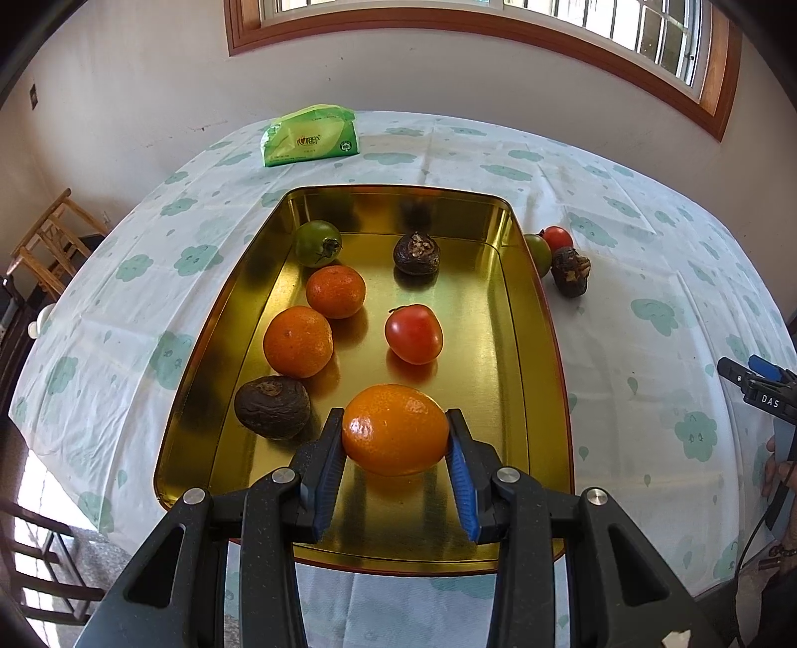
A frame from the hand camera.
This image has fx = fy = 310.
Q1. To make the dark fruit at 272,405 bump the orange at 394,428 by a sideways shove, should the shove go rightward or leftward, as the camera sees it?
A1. rightward

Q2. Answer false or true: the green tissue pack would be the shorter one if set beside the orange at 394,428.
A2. false

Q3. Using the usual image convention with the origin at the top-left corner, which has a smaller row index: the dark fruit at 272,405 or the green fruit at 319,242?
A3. the green fruit

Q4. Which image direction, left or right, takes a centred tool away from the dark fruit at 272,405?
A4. right

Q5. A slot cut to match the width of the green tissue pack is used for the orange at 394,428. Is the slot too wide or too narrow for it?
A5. too wide

